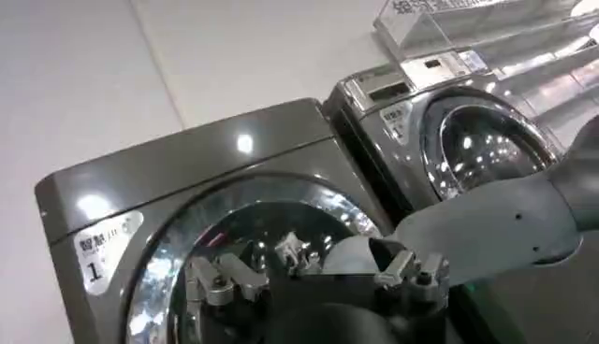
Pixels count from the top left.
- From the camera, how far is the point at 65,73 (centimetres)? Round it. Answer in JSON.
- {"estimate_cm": 146}
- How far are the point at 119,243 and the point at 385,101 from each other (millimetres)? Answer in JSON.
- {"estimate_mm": 780}
